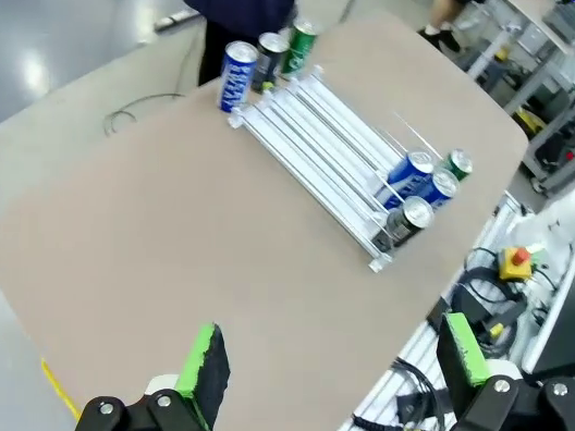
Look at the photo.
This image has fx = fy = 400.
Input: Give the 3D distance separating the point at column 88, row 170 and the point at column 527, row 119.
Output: roughly 273.2cm
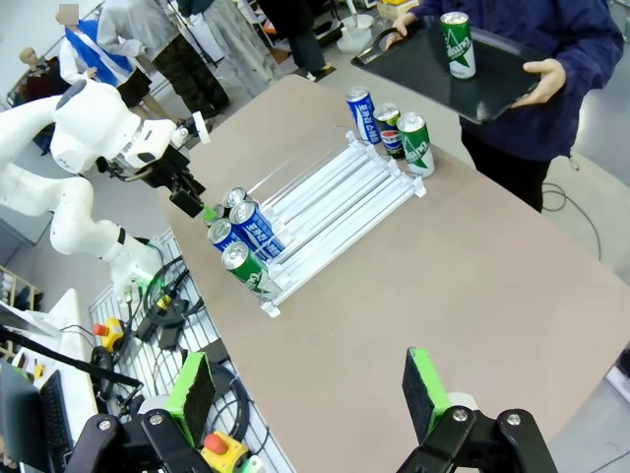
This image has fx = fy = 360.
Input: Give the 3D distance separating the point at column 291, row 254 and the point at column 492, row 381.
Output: roughly 43.7cm
